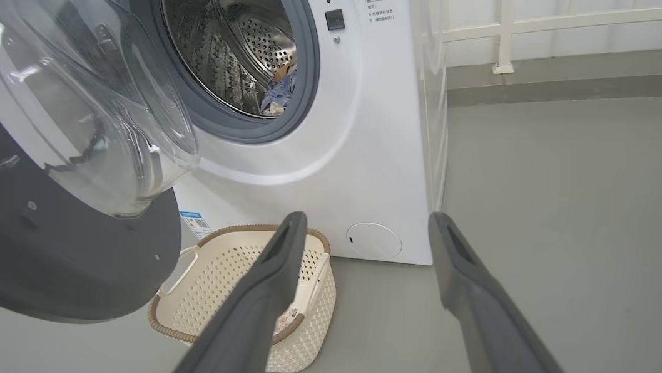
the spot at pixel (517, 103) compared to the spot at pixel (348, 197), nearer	The spot at pixel (348, 197).
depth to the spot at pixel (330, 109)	0.425 metres.
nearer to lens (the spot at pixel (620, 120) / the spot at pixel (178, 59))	The spot at pixel (178, 59).
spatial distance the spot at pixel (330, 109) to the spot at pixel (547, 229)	0.479 metres.
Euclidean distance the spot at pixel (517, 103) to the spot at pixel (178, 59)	0.993 metres.
